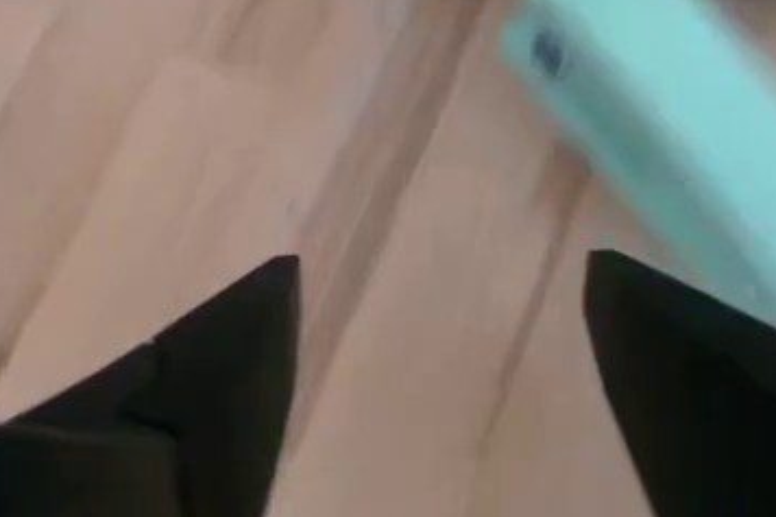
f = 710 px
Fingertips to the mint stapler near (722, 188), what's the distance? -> about 80 mm
